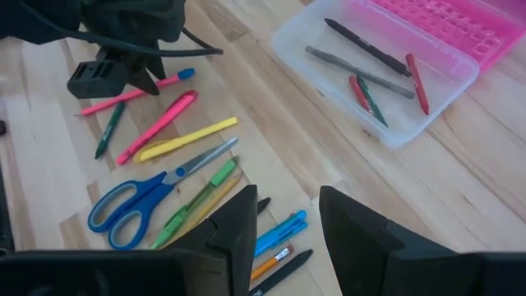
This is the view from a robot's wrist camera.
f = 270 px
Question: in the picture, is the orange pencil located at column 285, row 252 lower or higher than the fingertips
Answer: lower

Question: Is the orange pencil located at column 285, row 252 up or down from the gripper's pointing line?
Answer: down

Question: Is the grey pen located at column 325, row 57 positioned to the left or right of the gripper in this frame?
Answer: right

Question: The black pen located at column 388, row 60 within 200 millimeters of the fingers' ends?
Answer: no

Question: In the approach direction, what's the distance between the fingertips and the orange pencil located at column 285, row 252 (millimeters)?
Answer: about 122 millimeters

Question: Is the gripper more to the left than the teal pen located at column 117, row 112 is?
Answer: no

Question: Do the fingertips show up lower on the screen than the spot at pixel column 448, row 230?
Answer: no

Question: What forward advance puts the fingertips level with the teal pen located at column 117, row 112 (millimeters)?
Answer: about 272 millimeters

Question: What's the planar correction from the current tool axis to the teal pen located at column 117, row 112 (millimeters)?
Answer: 215 millimeters left, then 26 millimeters down

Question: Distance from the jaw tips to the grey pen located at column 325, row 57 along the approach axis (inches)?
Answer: about 11.2 inches

